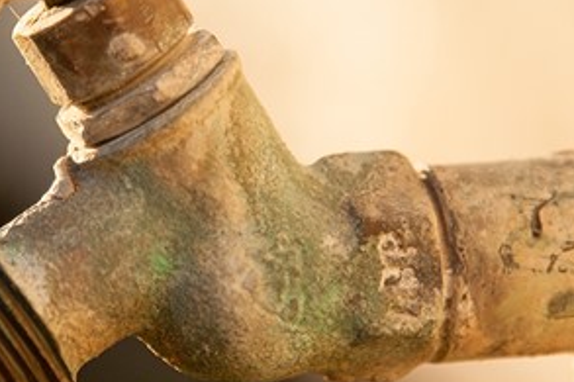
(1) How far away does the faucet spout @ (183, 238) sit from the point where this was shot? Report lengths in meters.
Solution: 0.338
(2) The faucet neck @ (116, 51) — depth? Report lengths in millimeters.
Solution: 329
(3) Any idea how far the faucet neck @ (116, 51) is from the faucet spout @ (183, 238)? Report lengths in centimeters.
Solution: 2.6
